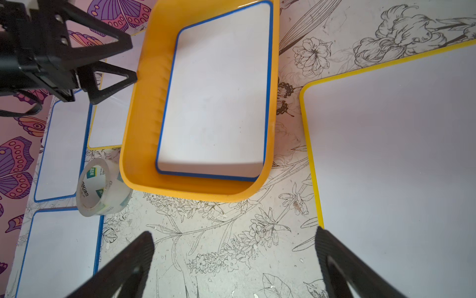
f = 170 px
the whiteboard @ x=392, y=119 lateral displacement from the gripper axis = 19.2 cm right.
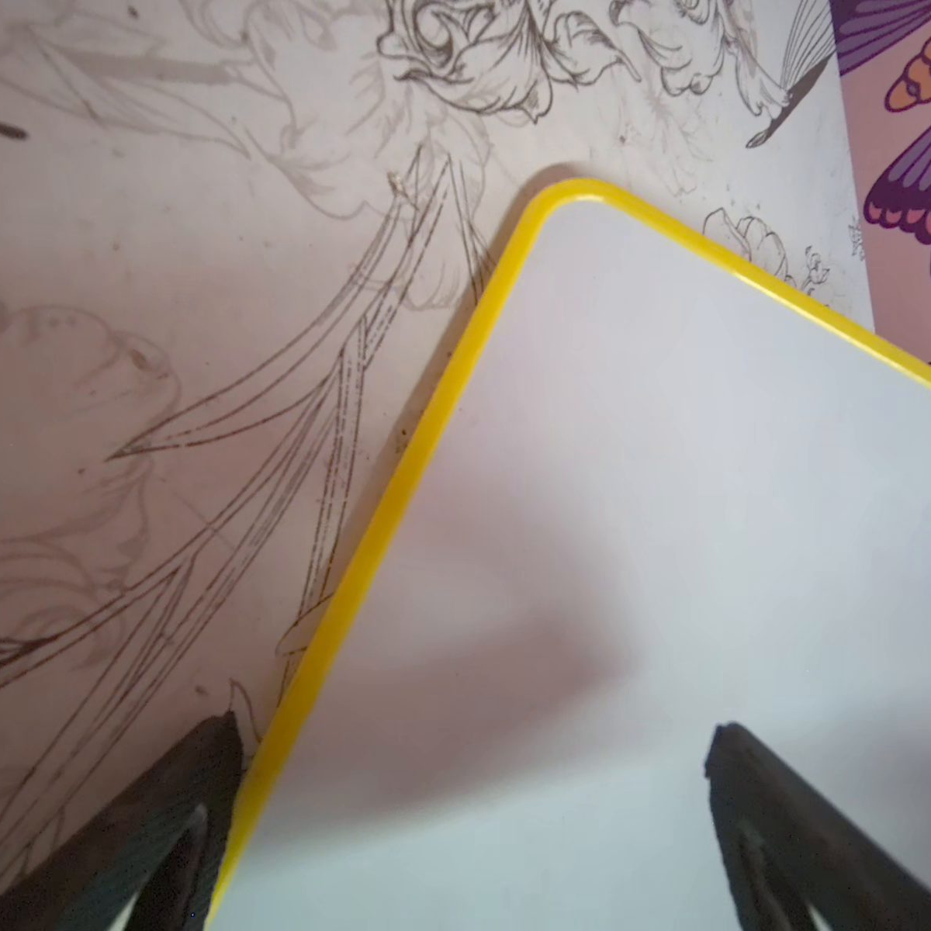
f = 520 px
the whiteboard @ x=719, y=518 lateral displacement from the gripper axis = 6.0 cm right.
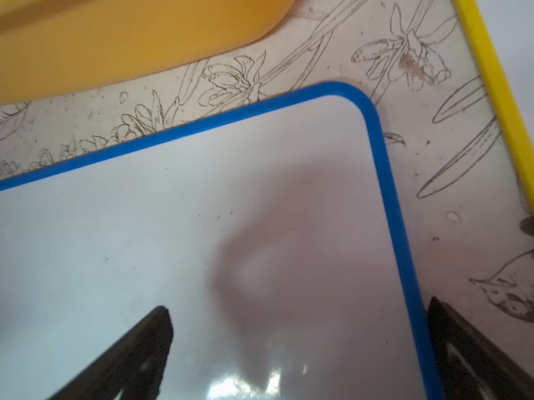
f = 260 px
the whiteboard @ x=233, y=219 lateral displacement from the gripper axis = 3.1 cm left.
